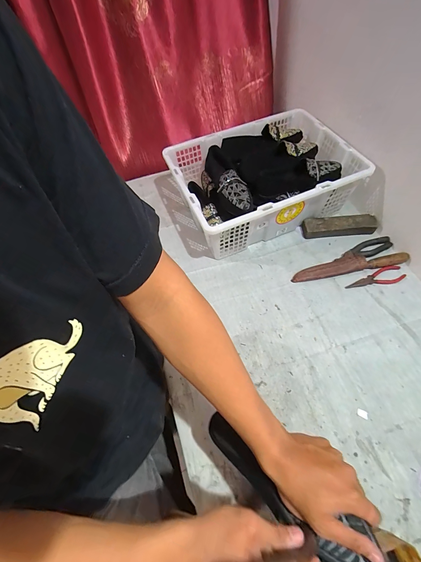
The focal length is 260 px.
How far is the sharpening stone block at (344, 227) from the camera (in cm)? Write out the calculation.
Edges: (301, 229), (378, 223)
Actual span across the view ≈ 22.5 cm
Span in pixels = sqrt((378 - 301)^2 + (229 - 223)^2) = 77 px
Distance from the camera = focal length * actual span / span in pixels = 260 * 22.5 / 77 = 76.0 cm
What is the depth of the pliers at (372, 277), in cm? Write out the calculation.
Edges: (348, 285), (403, 279)
Actual span across the view ≈ 14.2 cm
Span in pixels = sqrt((403 - 348)^2 + (285 - 279)^2) = 55 px
Distance from the camera = focal length * actual span / span in pixels = 260 * 14.2 / 55 = 67.1 cm
